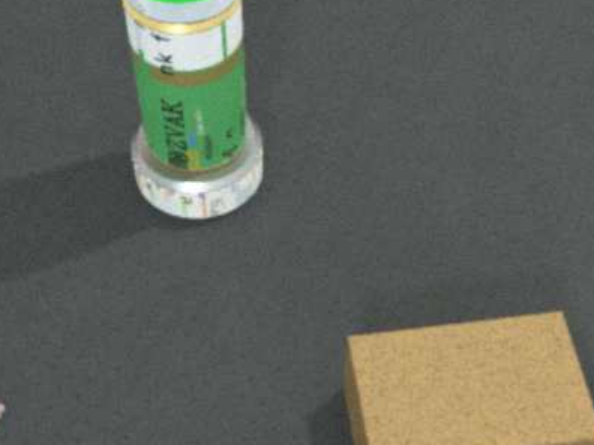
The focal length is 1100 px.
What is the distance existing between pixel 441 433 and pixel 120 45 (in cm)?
41.2

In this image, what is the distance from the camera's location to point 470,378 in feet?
1.94

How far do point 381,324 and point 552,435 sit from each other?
0.481ft

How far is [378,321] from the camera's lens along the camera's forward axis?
681 mm

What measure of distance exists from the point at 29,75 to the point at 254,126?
18.6 cm

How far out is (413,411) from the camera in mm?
577

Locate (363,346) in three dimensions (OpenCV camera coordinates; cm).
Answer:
(3.7, 6.8, 60.2)

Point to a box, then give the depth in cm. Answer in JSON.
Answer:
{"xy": [468, 411], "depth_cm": 57.7}

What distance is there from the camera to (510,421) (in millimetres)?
573

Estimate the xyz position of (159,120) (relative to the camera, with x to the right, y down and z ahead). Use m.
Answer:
(-0.083, -0.061, 0.678)

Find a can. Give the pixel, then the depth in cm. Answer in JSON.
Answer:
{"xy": [191, 87], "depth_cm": 64.9}

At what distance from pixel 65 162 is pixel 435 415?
32.8 centimetres

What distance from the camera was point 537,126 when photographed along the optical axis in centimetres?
78.5

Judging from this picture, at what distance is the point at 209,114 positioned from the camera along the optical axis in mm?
670

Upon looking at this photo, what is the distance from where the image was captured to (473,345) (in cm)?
60.3

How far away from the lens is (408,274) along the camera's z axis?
704mm
